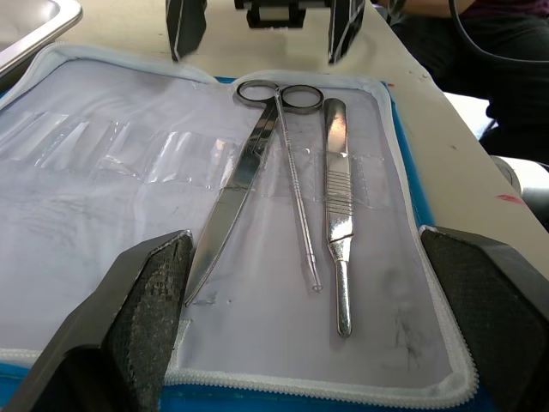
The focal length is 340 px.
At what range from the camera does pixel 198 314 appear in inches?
3.58

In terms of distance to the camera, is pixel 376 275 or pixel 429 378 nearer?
pixel 429 378

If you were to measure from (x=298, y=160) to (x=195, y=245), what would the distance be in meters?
0.06

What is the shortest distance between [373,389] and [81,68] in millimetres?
203

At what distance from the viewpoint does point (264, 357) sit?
0.08 meters

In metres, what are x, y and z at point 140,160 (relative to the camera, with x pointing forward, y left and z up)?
(0.134, 0.053, 0.018)

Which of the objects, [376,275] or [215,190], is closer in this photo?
[376,275]

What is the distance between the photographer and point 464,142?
16.1 cm

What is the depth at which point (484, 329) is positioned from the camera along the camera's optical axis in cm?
7.0

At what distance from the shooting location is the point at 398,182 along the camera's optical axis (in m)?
0.13

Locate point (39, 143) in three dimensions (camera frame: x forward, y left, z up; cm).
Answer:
(13.7, 9.6, 2.5)

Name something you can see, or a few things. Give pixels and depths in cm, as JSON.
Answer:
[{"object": "scissors", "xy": [256, 163], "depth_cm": 13.5}]

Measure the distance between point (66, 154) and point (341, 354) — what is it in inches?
4.95

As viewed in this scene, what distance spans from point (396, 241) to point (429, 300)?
21 mm

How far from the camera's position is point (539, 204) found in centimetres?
27.4

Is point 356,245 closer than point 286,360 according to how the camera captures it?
No

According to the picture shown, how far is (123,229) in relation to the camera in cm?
11.0

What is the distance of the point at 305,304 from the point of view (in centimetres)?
9.3
